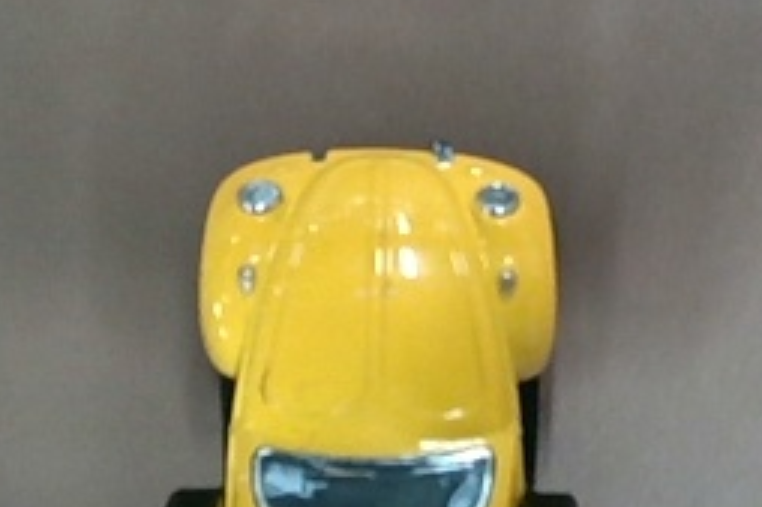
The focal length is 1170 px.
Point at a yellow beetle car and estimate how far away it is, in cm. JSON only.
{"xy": [376, 283], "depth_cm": 13.9}
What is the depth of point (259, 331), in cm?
14.1
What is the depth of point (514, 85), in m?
0.162
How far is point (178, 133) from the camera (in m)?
0.167
